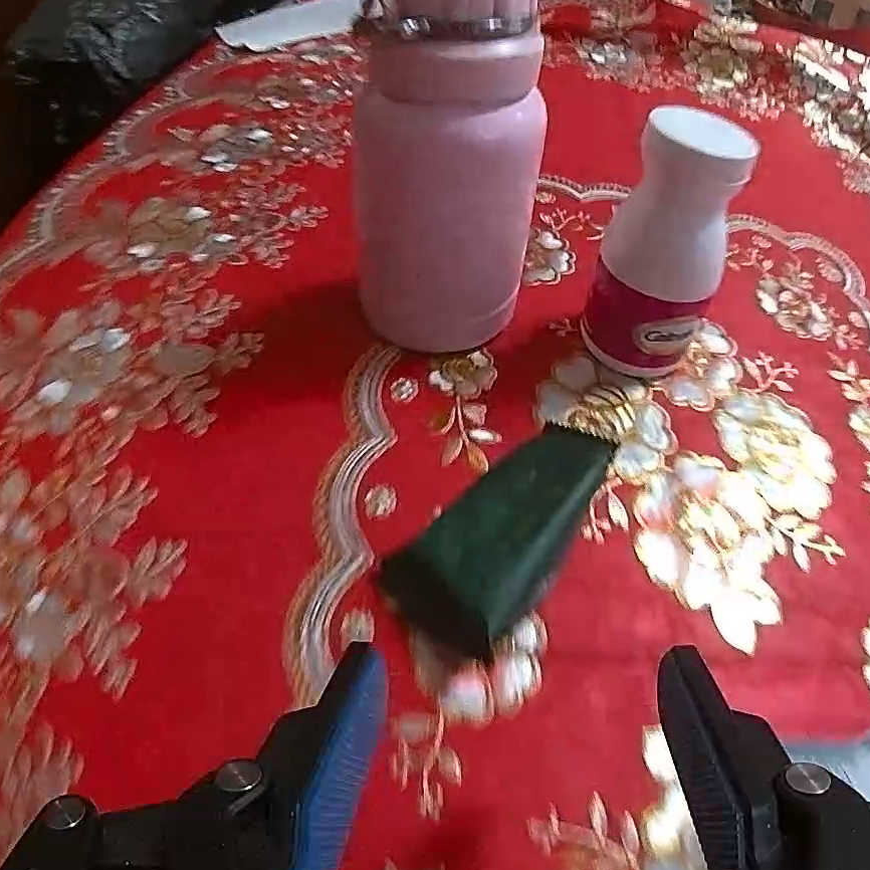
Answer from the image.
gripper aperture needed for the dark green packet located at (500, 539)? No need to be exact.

4 centimeters

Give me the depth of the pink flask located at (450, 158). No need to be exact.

17 centimeters

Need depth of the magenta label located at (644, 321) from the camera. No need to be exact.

23 centimeters

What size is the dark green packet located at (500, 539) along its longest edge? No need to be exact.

9 centimeters

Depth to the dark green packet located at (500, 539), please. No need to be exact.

18 centimeters

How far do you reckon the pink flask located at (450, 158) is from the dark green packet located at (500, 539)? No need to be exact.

12 centimeters

